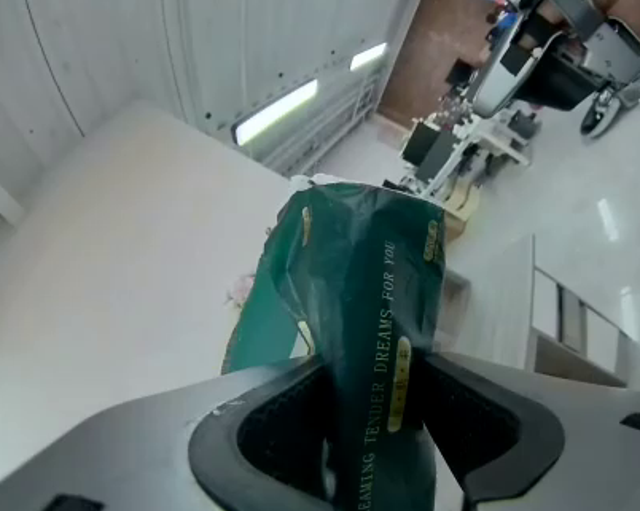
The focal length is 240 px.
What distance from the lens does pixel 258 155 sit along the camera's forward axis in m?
2.959

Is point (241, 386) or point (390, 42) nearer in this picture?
point (241, 386)

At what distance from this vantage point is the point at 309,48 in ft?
7.919

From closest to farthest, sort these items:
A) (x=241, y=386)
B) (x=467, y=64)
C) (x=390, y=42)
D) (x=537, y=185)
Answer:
(x=241, y=386), (x=537, y=185), (x=467, y=64), (x=390, y=42)

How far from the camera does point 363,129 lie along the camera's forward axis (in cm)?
468.6

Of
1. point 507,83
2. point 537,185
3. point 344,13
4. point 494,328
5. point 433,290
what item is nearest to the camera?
point 433,290

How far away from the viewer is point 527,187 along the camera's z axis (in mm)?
1997

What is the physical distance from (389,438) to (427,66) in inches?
212.58

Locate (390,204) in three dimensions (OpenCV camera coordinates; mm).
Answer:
(33, -24, 106)

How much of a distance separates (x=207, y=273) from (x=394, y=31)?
5246mm

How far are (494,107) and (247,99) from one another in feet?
8.935

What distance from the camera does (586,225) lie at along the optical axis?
104.5 cm

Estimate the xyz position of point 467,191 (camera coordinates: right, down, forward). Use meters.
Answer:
(2.280, -0.991, 3.197)

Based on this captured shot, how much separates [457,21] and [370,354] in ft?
17.571

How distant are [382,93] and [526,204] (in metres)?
3.918

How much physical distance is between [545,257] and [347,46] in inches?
154.68

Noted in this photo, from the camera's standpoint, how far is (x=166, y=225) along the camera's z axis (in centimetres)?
95.2

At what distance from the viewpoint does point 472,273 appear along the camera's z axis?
91.3cm

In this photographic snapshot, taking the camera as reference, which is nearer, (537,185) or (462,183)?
(537,185)

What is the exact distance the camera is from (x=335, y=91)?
346.7cm

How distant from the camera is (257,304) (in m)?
0.131

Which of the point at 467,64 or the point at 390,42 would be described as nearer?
the point at 467,64

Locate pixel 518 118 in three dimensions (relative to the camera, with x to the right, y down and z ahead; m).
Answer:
(2.618, -1.865, 2.228)
